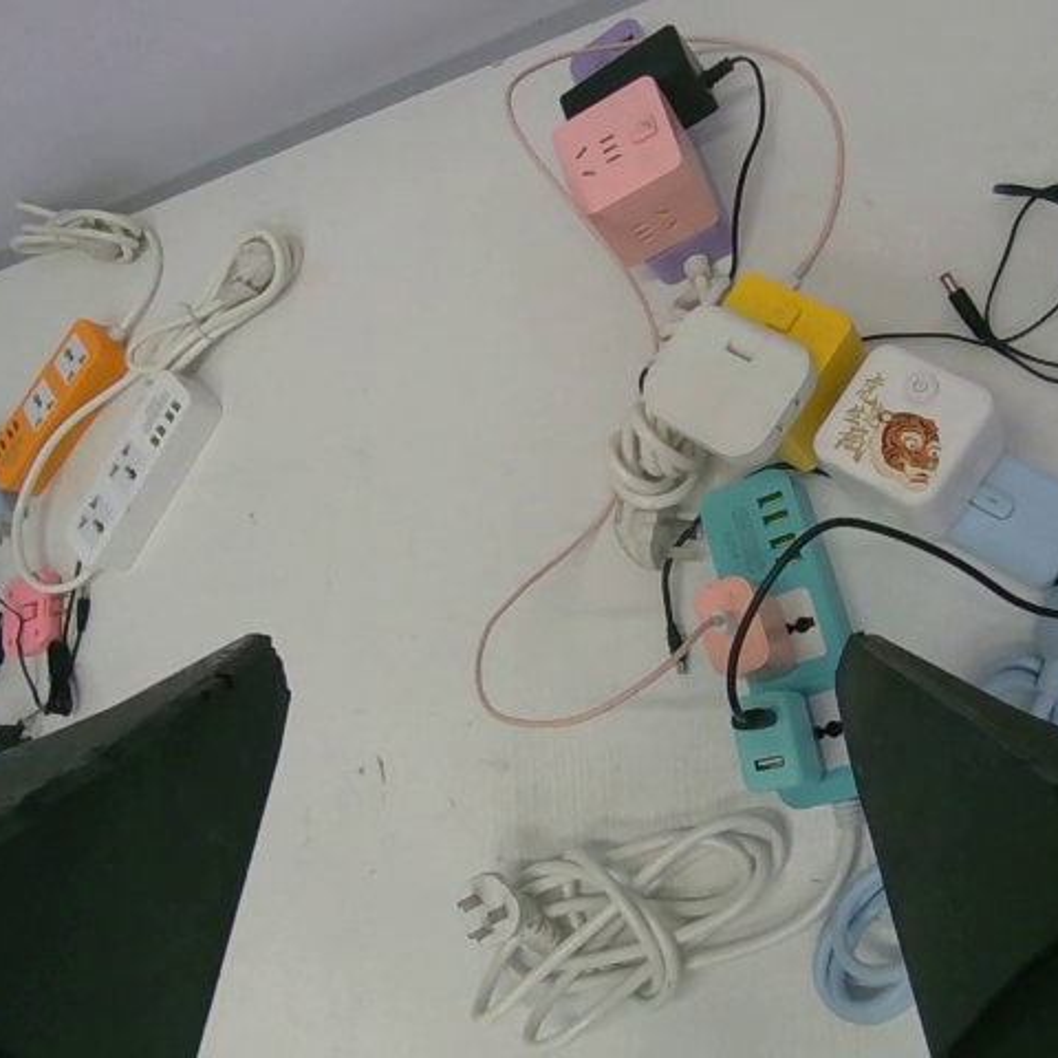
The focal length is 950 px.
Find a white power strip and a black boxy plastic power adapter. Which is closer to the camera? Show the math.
White power strip: at (159, 446), depth ≈ 69.6 cm
Black boxy plastic power adapter: at (657, 60), depth ≈ 48.5 cm
Depths: 48.5 < 69.6
Answer: black boxy plastic power adapter
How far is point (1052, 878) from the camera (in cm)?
8.4
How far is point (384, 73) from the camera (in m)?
0.683
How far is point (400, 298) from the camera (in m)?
0.645
